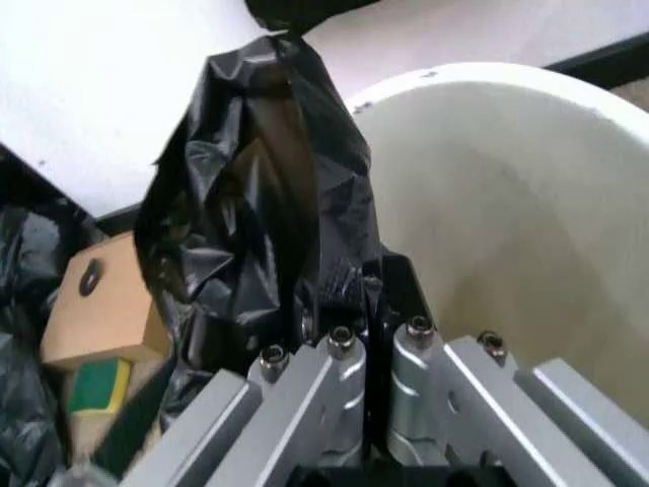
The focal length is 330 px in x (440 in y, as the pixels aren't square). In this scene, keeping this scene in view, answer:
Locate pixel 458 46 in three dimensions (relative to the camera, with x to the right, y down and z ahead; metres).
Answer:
(0.174, -0.188, 0.409)

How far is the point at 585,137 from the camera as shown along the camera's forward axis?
0.514 ft

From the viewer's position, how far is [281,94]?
0.130 m

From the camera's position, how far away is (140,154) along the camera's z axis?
23.40 inches

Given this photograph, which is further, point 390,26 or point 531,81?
point 390,26

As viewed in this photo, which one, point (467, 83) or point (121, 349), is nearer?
point (467, 83)

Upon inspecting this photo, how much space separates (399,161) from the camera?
0.228 meters

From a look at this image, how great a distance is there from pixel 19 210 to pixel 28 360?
0.770ft

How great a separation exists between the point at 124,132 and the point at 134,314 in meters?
0.235

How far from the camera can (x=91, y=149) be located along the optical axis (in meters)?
0.598

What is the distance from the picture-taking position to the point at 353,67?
44.3 centimetres

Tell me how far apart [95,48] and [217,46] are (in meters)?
0.179

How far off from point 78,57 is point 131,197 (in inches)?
10.01

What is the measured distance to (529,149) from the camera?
0.592 ft

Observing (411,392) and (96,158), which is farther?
(96,158)

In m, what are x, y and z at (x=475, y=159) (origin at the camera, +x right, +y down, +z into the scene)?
(0.098, -0.041, 0.206)

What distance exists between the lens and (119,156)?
60.2 cm
